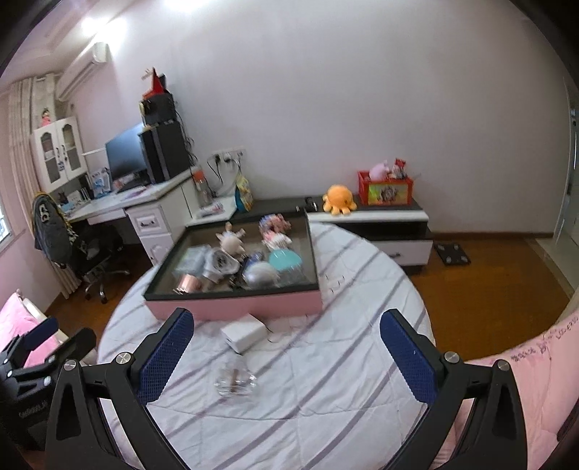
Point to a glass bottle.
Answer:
(235, 383)

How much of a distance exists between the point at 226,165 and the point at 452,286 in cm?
172.3

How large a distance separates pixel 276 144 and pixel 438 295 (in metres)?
1.398

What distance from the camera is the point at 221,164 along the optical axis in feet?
4.763

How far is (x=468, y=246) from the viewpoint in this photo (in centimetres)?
139.3

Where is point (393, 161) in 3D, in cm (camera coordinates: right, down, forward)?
(72.5, -57.6, 128.9)

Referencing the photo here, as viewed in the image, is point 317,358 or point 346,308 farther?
point 346,308

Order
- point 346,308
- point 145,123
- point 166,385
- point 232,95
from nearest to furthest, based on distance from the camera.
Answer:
point 166,385 < point 346,308 < point 145,123 < point 232,95

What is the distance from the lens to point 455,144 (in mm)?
1108

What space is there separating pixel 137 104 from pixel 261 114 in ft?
3.494

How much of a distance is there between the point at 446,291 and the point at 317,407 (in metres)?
1.328

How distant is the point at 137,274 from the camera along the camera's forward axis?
1682mm

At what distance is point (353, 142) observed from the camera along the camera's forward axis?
127.0cm

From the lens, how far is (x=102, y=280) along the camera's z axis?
1.652 metres

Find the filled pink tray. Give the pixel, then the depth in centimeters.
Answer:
(239, 307), 30.3 centimeters

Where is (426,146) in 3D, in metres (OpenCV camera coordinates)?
(0.957, -0.686, 1.176)

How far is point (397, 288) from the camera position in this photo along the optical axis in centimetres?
32.0

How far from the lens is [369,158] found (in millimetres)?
1310

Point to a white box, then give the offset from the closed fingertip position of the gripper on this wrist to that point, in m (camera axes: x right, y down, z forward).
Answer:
(243,333), offset (-0.055, 0.073, 0.141)

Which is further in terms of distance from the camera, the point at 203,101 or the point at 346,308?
the point at 203,101
